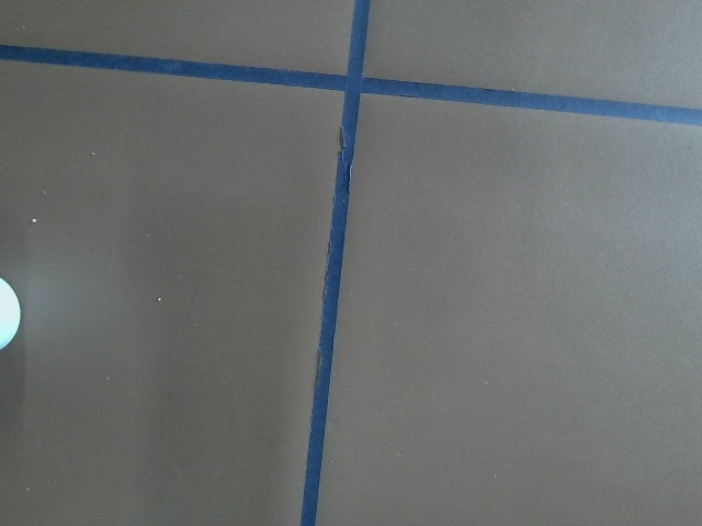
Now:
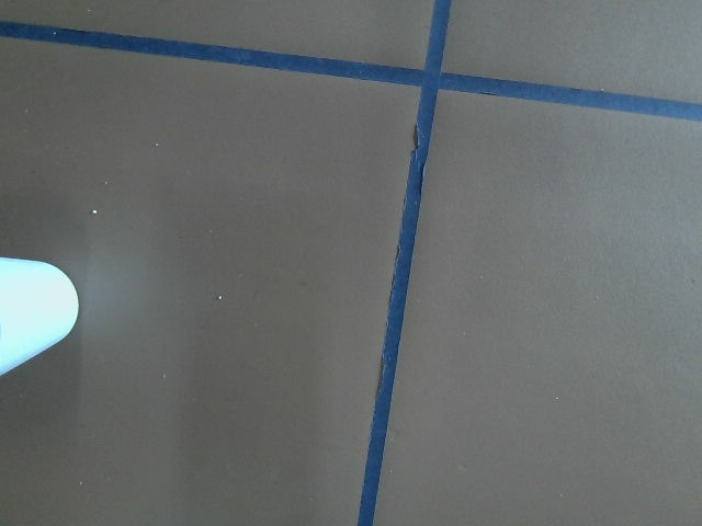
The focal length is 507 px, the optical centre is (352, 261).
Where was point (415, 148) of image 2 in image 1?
[341, 149]
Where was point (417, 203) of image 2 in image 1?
[345, 201]
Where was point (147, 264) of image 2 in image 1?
[87, 269]
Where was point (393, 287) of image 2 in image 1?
[326, 282]
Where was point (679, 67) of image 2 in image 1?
[583, 66]
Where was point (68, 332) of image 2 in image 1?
[11, 339]
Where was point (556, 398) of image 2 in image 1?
[485, 382]
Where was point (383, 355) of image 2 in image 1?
[319, 348]
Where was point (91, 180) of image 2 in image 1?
[30, 189]
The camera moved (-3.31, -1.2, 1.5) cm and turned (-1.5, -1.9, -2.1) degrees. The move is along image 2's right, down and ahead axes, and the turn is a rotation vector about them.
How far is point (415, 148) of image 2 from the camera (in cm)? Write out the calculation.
Match in image 1: (341, 149)
Lens distortion: small
Without the rotation = (341, 149) rotated by (1.5, 1.9, 2.1) degrees = (362, 135)
Shift in x = 362 - 415 = -53 px
Pixels from centre = 362 - 352 = 10 px
Depth = (focal length · move right - pixels from centre · move ahead) / shift = (507 · (-3.31) - 10 · 1.5) / (-53) = (-1678.17 - 15) / (-53) = -1693.17 / (-53) = 31.9 cm
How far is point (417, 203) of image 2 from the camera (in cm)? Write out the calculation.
Match in image 1: (345, 201)
Lens distortion: small
Without the rotation = (345, 201) rotated by (1.5, 1.9, 2.1) degrees = (364, 188)
Shift in x = 364 - 417 = -53 px
Pixels from centre = 364 - 352 = 12 px
Depth = (focal length · move right - pixels from centre · move ahead) / shift = (507 · (-3.31) - 12 · 1.5) / (-53) = (-1678.17 - 18) / (-53) = -1696.17 / (-53) = 32.0 cm
